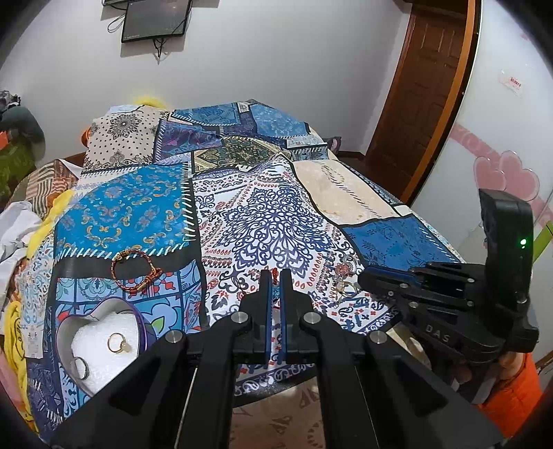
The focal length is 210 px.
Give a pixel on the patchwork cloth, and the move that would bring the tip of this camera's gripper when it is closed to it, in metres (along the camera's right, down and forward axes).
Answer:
(276, 214), offset (0.000, -0.044, 0.101)

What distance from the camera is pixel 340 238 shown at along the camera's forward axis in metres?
0.235

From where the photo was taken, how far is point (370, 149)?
2.055m

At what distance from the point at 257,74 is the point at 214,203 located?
1.379 m

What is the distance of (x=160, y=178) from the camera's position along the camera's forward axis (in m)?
0.333

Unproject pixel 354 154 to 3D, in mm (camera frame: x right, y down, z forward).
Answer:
(874, -778, 2203)

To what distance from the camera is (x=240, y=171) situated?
356 mm

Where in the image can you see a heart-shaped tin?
(65, 331)

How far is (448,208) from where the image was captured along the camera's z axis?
0.898 meters

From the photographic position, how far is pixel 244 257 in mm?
186

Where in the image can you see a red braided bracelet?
[133, 272]

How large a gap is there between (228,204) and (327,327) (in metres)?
0.223

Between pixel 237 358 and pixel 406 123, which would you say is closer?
pixel 237 358

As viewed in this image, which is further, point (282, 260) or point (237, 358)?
point (282, 260)

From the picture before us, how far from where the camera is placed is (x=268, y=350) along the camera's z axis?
0.230ft

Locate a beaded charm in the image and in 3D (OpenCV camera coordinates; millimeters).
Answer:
(343, 276), at (66, 53, 197)

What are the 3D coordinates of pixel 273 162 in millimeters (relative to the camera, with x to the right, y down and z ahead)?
(-5, -96, 329)

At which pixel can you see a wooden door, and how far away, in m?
(421,90), 1.250 m

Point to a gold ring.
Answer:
[115,342]

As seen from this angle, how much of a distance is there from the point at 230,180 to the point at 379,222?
234 mm

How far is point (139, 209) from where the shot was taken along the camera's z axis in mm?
251

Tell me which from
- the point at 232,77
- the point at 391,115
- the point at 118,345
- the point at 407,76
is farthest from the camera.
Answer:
the point at 391,115

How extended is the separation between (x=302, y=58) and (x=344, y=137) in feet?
3.161
